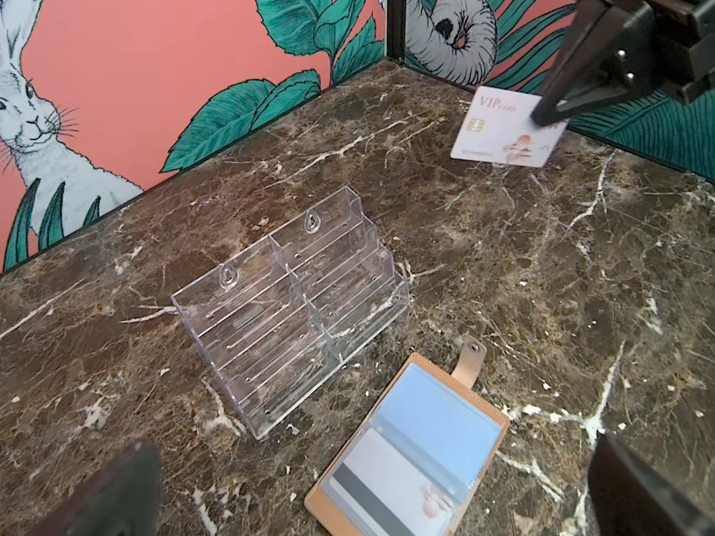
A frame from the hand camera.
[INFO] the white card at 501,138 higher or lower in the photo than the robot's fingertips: higher
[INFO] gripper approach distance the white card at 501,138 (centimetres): 25
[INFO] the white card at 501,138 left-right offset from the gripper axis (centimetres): 10 right
